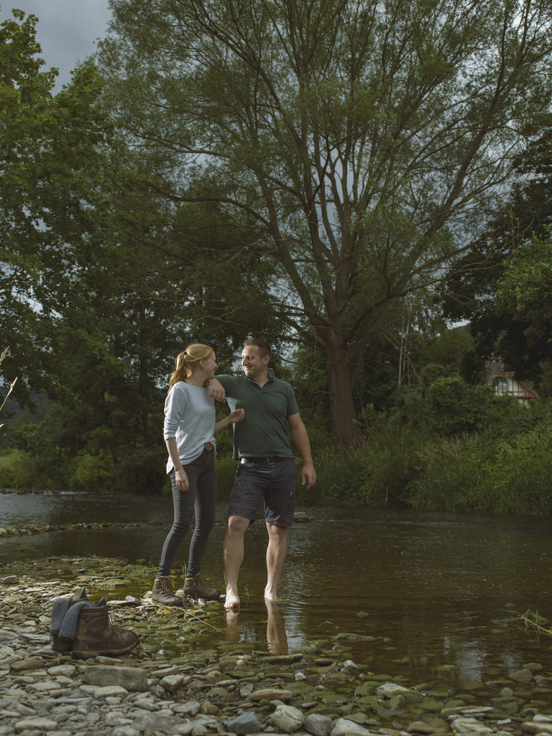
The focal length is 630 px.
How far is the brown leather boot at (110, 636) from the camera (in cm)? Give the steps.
Edges: (73, 641), (139, 642)
Physical size ≈ 35.1 cm
Size in the image = √((139 - 73)² + (642 - 641)²) = 66 px
Distance = focal length · physical size / size in the image = 630 · 35.1 / 66 = 335.0 cm
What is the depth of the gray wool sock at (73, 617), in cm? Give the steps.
Edges: (85, 600), (63, 637)
Physical size ≈ 22.8 cm
Size in the image = √((85 - 63)² + (637 - 600)²) = 43 px
Distance = focal length · physical size / size in the image = 630 · 22.8 / 43 = 334.0 cm
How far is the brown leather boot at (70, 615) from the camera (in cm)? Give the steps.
Edges: (85, 587), (52, 649)
Physical size ≈ 37.1 cm
Size in the image = √((85 - 52)² + (649 - 587)²) = 70 px
Distance = focal length · physical size / size in the image = 630 · 37.1 / 70 = 333.9 cm
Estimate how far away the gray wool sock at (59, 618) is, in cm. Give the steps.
Edges: (67, 598), (52, 636)
Physical size ≈ 22.6 cm
Size in the image = √((67 - 52)² + (636 - 598)²) = 41 px
Distance = focal length · physical size / size in the image = 630 · 22.6 / 41 = 347.3 cm
